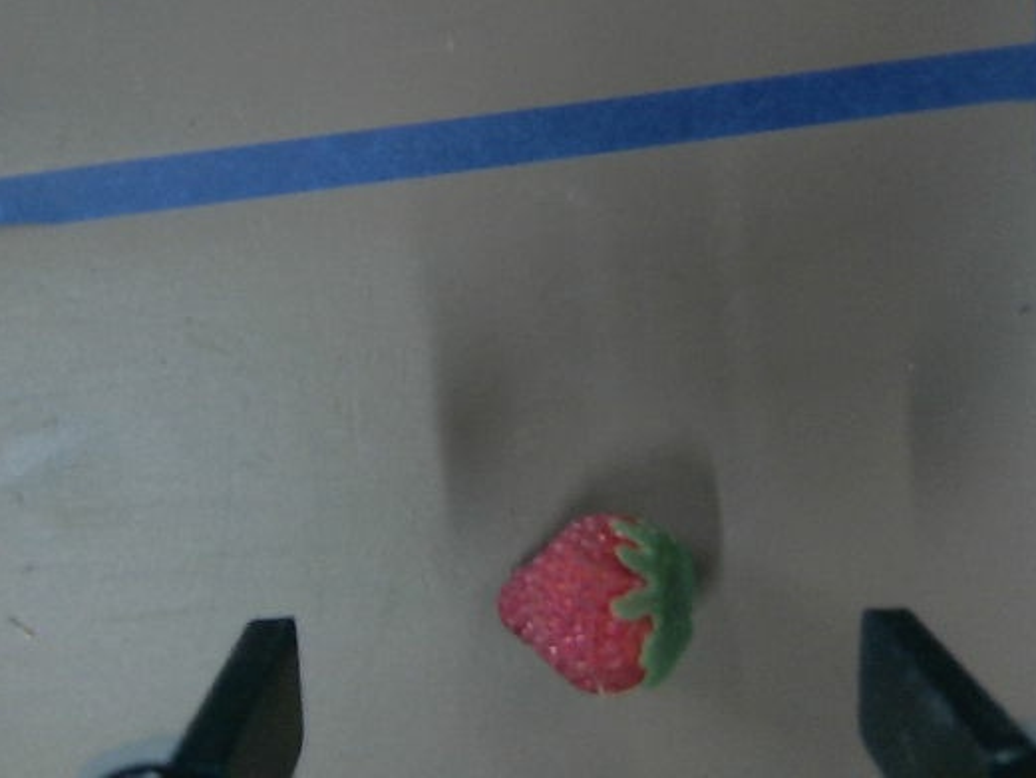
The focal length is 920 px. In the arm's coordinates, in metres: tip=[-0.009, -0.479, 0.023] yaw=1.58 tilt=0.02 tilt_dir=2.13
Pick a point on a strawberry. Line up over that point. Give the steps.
Strawberry: at (601, 603)
Where the gripper would land: (573, 631)
Error right in the image ≈ 0.005 m
Error up in the image ≈ 0.005 m
Image right, in the arm's axes = (cos(yaw), sin(yaw)) = (cos(1.58), sin(1.58)) = (-0.009, 1.000)
Image up, in the arm's axes = (-sin(yaw), cos(yaw)) = (-1.000, -0.009)
Move = error right · image right + error up · image up = 0.005 · (-0.009, 1.000) + 0.005 · (-1.000, -0.009) = (-0.005, 0.005) m
Target = tip + move = (-0.009, -0.479) + (-0.005, 0.005) = (-0.014, -0.474) m
Length of the move = √((-0.005)² + 0.005²) = 0.007 m
Lined up before the move (within 0.02 m)? 0.007 < 0.02, so yes
